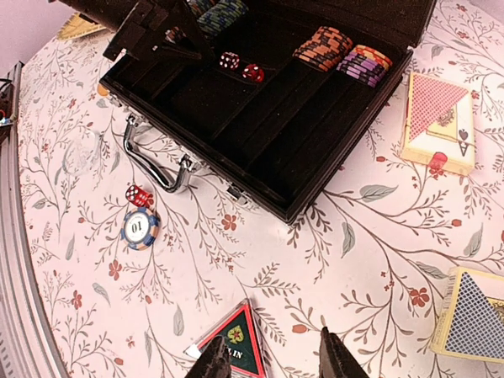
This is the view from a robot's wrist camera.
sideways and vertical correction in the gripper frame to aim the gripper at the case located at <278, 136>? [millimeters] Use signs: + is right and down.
[6, -36]
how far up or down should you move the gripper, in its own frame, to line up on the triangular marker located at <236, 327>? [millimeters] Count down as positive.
85
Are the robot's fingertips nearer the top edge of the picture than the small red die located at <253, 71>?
no
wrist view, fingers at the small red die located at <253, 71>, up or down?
up
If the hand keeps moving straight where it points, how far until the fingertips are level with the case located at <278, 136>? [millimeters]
169
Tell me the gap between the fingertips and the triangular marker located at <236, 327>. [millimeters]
119
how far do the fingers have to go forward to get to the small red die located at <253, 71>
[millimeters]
227
